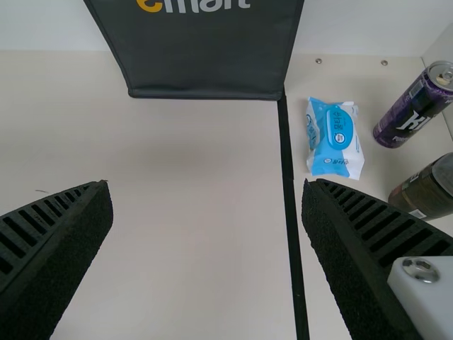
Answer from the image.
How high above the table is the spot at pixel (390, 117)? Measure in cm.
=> roughly 5.8 cm
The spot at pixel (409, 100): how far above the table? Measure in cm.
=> roughly 10.7 cm
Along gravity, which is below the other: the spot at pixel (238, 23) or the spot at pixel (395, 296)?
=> the spot at pixel (238, 23)
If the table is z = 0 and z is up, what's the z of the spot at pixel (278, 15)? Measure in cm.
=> roughly 17.5 cm
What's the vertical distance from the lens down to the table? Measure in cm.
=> roughly 43.5 cm
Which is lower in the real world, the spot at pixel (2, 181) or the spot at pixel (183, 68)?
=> the spot at pixel (2, 181)
